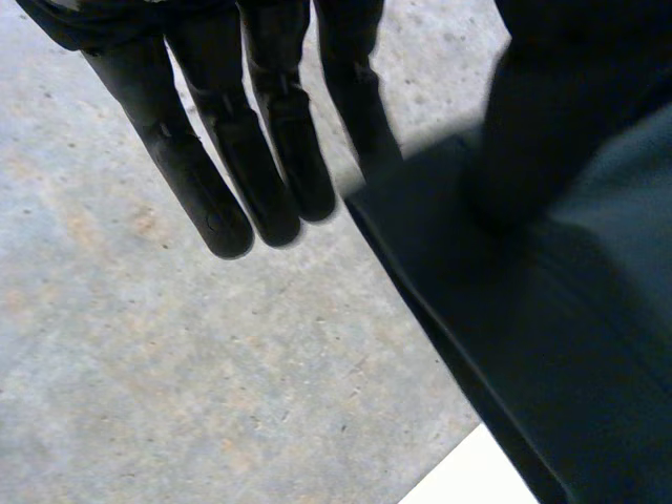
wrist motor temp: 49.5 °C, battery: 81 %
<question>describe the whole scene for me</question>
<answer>Black mechanical fingers hang in from the top of the view, with a large dark panel or piece of material filling the right side. Behind them is a speckled grey surface with faint brownish stains, and a bright white patch shows at the bottom edge. Parts of the dark item and the nearest finger are blurry.</answer>
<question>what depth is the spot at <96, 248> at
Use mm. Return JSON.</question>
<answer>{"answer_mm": 426}</answer>
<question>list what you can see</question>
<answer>Black robotic fingers, a dark straight-edged item, a mottled grey surface and a bright white patch.</answer>
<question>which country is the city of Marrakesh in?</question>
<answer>Marrakesh is in Morocco.</answer>
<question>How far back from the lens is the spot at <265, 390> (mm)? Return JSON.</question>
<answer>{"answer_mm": 435}</answer>
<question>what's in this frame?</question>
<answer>A black robotic hand is next to a dark, flat-looking item with a straight edge, over a mottled grey concrete-like surface.</answer>
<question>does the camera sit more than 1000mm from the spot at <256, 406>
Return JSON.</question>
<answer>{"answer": false}</answer>
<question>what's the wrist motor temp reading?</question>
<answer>49.5 °C</answer>
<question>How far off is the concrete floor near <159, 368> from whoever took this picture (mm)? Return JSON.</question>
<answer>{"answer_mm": 419}</answer>
